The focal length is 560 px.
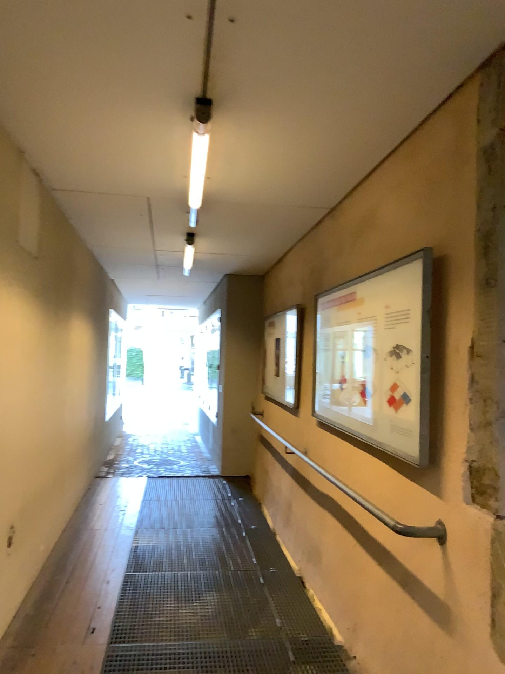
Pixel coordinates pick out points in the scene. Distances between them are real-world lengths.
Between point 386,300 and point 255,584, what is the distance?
7.29ft

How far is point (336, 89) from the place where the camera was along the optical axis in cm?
217

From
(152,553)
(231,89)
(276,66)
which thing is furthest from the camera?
(152,553)

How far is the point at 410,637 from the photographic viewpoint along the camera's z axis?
2346mm

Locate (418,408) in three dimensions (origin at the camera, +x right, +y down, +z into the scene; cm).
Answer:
(67, 30, 229)

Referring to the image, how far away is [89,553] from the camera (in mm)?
4184

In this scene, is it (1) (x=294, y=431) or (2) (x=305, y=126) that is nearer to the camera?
(2) (x=305, y=126)

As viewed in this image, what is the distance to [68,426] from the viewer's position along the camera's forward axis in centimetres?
470

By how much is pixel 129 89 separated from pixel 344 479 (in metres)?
2.33

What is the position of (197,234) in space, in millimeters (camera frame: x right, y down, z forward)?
(-474, -848, 4742)

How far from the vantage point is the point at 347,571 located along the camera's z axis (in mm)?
3115

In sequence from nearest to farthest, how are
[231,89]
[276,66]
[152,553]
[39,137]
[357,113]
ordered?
[276,66], [231,89], [357,113], [39,137], [152,553]

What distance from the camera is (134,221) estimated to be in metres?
4.29

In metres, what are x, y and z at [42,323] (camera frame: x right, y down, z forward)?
(-1.38, -0.07, 3.68)

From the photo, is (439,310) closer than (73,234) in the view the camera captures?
Yes

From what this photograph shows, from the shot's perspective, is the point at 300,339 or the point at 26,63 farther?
the point at 300,339

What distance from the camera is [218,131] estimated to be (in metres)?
2.64

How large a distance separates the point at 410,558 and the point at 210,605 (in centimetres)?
157

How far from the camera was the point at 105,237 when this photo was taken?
479cm

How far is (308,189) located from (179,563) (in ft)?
9.10

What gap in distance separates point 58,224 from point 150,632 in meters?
2.81

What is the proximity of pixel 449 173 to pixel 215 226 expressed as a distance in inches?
100

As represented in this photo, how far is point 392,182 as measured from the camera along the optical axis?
2869 mm
